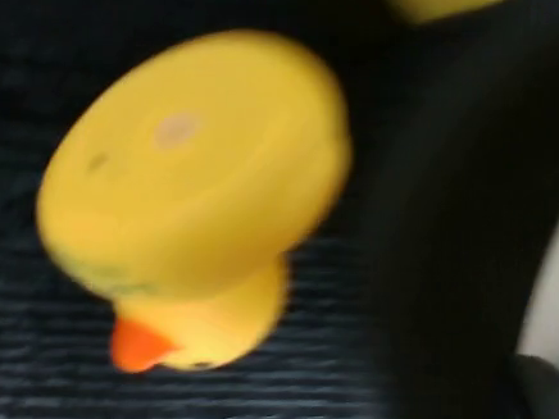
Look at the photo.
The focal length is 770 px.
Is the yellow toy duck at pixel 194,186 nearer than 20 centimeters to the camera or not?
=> Yes.
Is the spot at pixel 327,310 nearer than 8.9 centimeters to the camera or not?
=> No.
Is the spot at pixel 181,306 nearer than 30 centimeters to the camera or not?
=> Yes.
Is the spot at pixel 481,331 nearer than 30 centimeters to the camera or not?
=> Yes.
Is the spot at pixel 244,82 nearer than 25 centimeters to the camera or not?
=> Yes.
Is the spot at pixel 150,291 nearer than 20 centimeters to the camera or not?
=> Yes.
